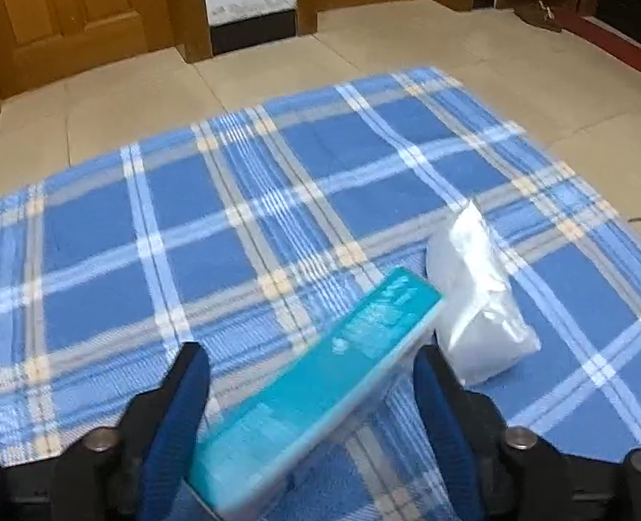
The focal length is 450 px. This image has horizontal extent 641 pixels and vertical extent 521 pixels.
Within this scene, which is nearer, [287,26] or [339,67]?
[339,67]

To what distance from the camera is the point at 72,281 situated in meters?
0.191

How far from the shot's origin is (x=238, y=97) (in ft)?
4.345

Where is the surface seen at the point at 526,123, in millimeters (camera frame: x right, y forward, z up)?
(653, 1252, 426)

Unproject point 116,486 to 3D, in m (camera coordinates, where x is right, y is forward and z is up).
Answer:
(-0.036, 0.066, -0.041)

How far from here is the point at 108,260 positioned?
0.200m

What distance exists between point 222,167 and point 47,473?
19.9 cm

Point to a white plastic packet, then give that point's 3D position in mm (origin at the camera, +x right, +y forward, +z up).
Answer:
(480, 302), at (57, 151, -15)

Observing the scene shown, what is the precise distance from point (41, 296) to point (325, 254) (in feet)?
0.460

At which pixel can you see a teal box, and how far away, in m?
(321, 397), 0.108 m

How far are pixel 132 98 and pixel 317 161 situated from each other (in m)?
1.368

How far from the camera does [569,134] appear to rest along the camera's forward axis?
1226 mm

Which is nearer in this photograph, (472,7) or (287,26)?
(287,26)

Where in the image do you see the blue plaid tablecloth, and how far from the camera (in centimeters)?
(176, 229), 21.2 centimeters

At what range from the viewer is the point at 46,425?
0.145 m

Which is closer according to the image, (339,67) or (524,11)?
(339,67)

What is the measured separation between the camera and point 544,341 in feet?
0.562

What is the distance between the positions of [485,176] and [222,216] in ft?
0.482

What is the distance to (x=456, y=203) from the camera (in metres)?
0.223

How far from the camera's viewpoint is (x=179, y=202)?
8.85 inches
